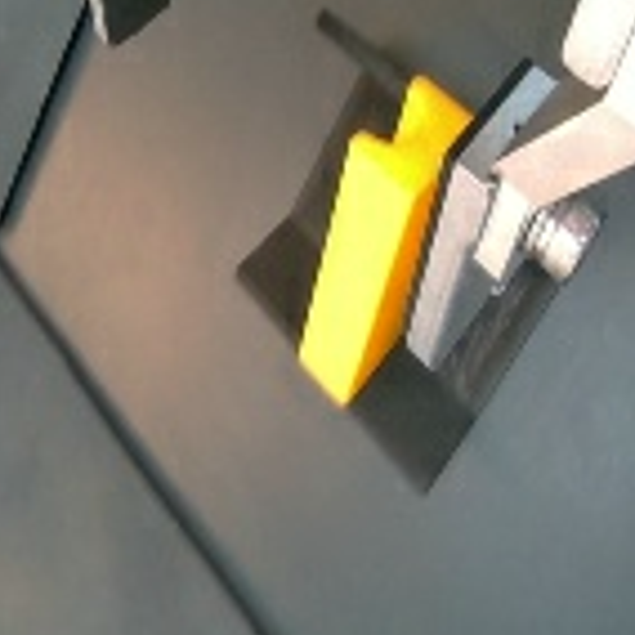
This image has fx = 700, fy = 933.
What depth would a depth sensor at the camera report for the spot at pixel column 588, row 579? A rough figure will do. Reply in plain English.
About 0.33 m from the camera.

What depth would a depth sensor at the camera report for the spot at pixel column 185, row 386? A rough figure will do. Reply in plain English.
About 0.40 m from the camera.

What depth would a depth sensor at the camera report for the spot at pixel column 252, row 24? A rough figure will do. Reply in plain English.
About 0.37 m from the camera.

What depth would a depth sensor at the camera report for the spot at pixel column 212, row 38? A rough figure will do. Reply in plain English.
About 0.38 m from the camera.

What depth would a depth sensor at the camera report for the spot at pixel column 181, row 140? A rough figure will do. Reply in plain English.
About 0.39 m from the camera.

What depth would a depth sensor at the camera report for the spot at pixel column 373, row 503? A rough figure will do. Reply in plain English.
About 0.36 m from the camera.

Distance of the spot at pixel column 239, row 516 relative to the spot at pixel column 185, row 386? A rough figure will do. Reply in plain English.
Best guess: 0.06 m.

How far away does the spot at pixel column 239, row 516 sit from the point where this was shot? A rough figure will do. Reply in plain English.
About 0.39 m from the camera.

